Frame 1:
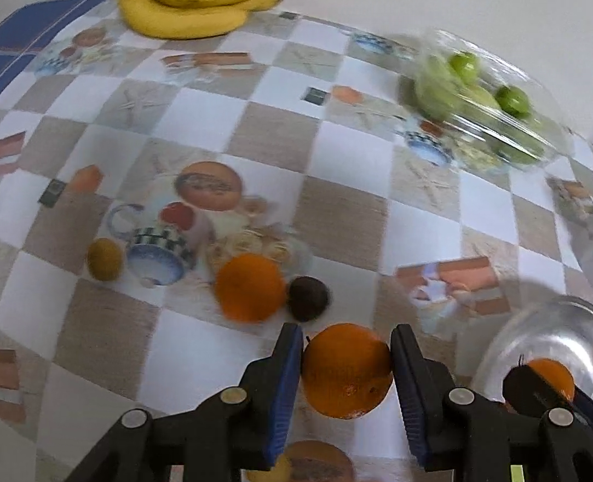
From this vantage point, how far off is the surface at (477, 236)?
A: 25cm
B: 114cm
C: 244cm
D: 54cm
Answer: A: 25cm
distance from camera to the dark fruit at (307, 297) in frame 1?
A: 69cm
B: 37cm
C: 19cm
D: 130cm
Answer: C: 19cm
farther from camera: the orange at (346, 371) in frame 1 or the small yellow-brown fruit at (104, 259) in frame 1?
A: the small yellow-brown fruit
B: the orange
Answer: A: the small yellow-brown fruit
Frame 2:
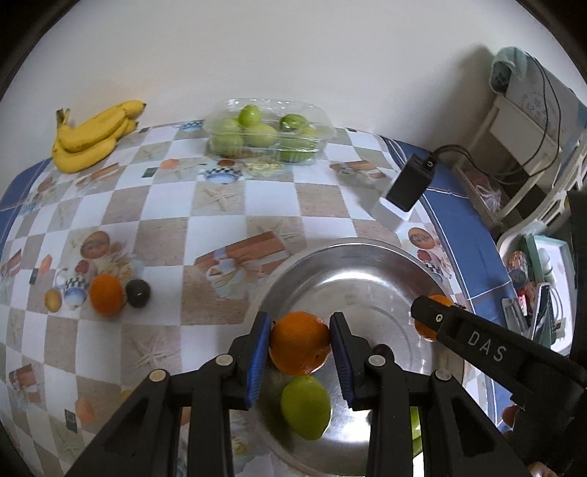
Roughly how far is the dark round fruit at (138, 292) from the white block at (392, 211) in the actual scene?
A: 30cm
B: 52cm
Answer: A: 30cm
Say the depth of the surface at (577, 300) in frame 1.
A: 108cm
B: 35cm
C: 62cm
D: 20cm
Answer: D: 20cm
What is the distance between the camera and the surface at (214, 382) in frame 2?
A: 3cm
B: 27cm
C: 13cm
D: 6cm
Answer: D: 6cm
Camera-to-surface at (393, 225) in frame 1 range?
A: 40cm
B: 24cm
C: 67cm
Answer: B: 24cm
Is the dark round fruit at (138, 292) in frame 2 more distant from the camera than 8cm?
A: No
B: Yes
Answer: B: Yes
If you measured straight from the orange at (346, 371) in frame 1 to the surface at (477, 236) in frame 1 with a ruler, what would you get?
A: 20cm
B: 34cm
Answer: A: 20cm
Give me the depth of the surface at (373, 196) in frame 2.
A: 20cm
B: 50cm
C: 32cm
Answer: C: 32cm
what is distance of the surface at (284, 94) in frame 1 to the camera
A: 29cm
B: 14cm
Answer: A: 29cm
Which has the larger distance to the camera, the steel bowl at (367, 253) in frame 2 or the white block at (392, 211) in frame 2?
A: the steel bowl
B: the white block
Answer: B: the white block
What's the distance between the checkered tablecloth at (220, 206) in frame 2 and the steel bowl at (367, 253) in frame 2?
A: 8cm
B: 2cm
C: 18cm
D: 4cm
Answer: C: 18cm
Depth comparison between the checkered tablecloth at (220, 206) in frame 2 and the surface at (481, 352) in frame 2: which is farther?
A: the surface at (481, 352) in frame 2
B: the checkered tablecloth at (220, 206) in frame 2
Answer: B: the checkered tablecloth at (220, 206) in frame 2
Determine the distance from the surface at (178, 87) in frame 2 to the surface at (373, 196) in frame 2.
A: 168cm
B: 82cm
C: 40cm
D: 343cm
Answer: C: 40cm
